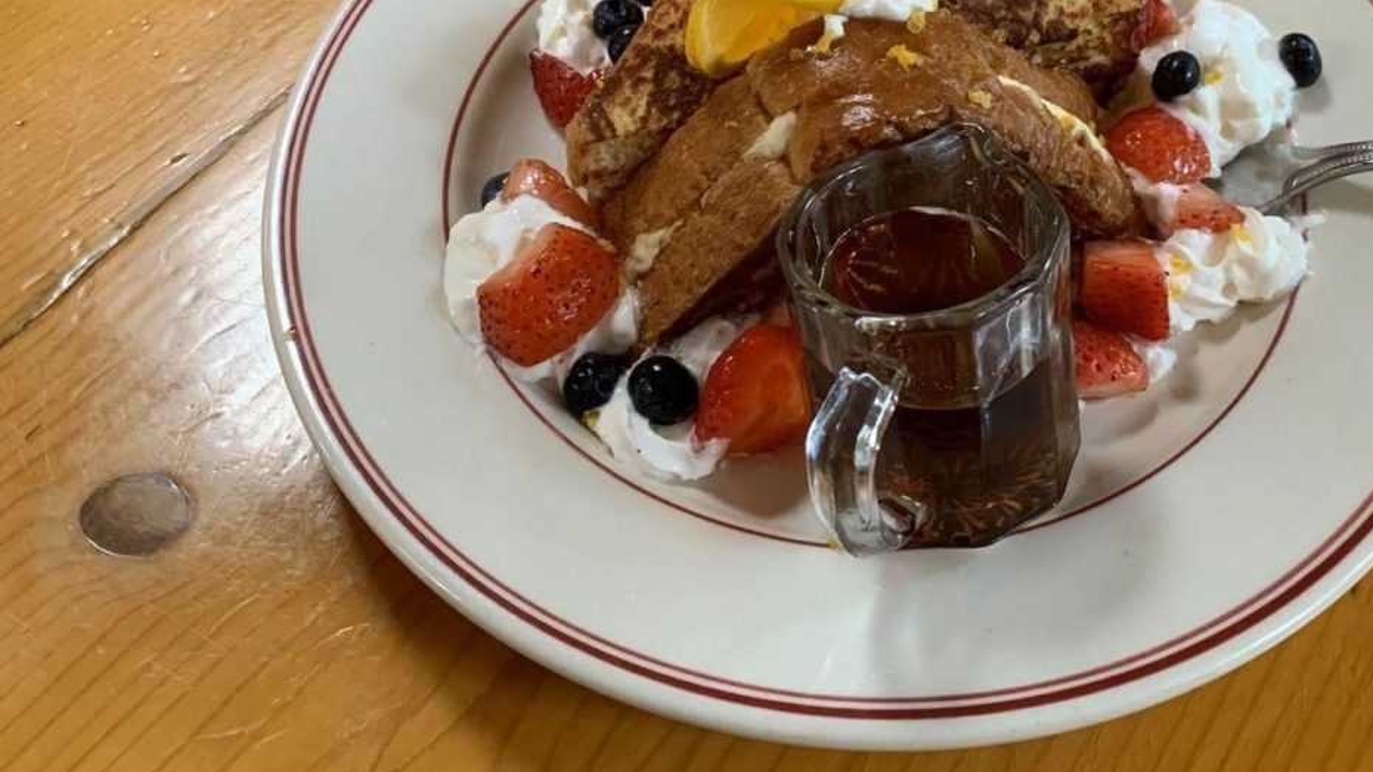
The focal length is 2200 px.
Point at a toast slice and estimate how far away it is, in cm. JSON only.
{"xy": [823, 127], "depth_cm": 50.2}
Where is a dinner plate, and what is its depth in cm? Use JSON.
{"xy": [753, 546], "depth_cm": 47.0}
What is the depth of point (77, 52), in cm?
60.4
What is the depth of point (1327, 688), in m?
0.47
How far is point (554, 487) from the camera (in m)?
0.48
